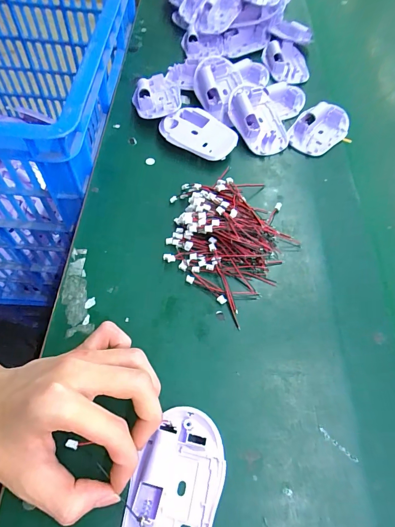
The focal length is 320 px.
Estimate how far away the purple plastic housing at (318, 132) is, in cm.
41.0
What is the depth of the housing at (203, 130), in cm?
39.2
